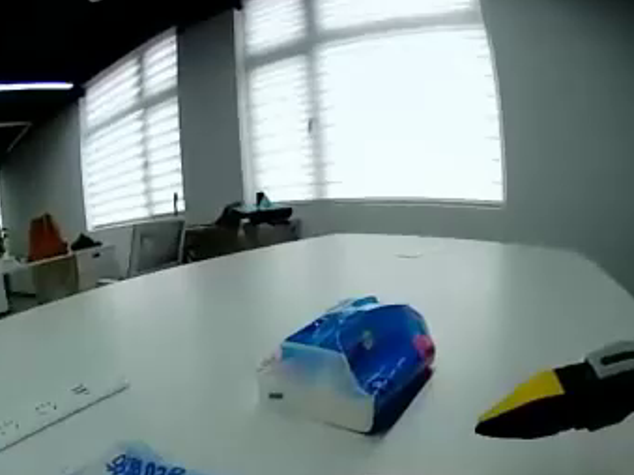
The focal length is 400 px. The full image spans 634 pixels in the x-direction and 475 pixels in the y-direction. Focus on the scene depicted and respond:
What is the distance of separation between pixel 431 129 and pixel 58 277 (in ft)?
9.18

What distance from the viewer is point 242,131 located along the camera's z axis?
2761 millimetres

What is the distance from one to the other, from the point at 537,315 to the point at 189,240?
233.4cm

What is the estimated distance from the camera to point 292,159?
2641 mm

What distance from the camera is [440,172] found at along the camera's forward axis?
2.18m

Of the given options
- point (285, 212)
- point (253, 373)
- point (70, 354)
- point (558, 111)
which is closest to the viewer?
point (253, 373)

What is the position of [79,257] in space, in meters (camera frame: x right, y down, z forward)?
(-1.783, 0.050, 2.630)

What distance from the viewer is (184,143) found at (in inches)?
119.52

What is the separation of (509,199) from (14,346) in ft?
7.01

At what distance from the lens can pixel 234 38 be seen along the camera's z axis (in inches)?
107.67

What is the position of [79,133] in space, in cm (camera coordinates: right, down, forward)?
(-257.9, -134.2, 379.9)

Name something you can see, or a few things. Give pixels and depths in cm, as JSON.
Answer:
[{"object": "white table", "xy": [174, 320], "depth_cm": 54.8}, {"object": "small blue tissue pack", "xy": [352, 361], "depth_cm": 26.0}]

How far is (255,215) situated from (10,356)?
195.3 cm

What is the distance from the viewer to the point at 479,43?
1.98 metres

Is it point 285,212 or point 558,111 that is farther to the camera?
point 285,212

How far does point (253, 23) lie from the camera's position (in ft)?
8.95

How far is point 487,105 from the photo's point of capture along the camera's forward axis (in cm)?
201.0

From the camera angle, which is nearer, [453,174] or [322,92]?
[453,174]
